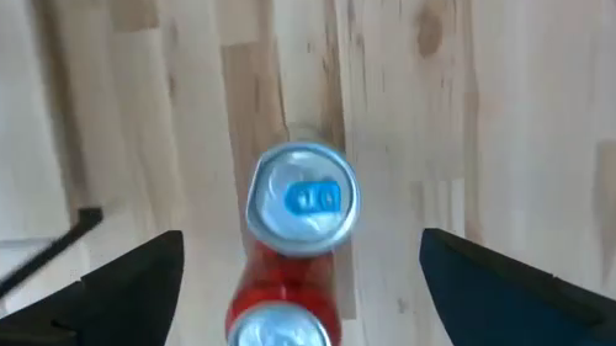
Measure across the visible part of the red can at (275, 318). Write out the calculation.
Physical size ≈ 5.9 cm
Edge pixels: (228, 311), (340, 328)
Size in the image = √((340 − 228)² + (328 − 311)²) = 113 px
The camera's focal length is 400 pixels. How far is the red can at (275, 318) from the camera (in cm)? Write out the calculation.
Depth = focal length × physical size ÷ size in the image = 400 × 5.9 ÷ 113 = 20.9 cm
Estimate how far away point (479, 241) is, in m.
0.310
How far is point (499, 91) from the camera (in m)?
0.288
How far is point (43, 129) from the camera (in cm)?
27.6
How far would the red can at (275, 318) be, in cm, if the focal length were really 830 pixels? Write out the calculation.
Depth = focal length × physical size ÷ size in the image = 830 × 5.9 ÷ 113 = 43.3 cm
